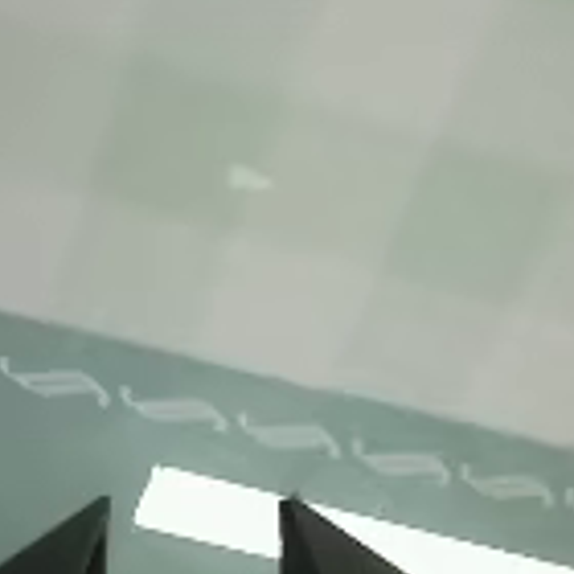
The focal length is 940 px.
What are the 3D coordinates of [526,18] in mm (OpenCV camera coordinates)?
(57, -64, 238)

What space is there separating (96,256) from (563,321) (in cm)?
13.0

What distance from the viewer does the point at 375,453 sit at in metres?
0.28

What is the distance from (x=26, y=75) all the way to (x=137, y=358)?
82 mm

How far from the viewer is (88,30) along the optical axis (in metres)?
0.23

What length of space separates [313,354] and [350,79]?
7.6 cm

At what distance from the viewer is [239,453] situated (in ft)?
0.91

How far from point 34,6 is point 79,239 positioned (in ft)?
0.19

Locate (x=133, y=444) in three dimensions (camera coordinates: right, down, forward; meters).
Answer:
(-0.045, 0.047, 0.273)

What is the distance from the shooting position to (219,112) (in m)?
0.24

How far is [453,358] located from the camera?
0.894ft

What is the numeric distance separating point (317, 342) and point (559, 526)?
0.10 meters

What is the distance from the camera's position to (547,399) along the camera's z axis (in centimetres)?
28.2

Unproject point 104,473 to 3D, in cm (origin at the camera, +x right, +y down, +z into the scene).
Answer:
(-5.5, 5.6, 27.6)

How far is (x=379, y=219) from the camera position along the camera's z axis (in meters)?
0.25

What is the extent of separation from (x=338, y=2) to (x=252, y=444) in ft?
0.41

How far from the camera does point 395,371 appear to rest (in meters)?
0.27

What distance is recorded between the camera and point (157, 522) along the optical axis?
0.29 meters
